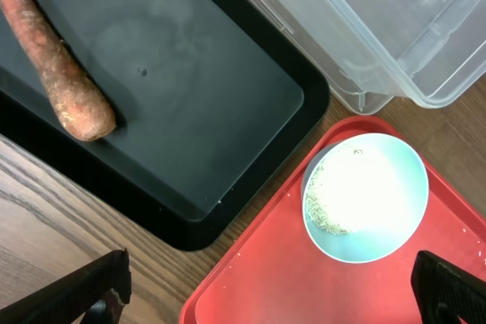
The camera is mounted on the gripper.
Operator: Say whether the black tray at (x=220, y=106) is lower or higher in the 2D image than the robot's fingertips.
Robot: higher
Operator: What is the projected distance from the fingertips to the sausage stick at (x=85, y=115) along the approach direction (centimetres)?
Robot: approximately 13.4 cm
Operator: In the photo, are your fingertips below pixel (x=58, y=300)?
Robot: no
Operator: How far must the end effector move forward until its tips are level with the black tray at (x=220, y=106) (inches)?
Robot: approximately 7.3 in
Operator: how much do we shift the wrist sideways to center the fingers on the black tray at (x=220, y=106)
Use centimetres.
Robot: 4.7 cm to the left
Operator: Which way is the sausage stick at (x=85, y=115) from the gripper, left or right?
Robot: left
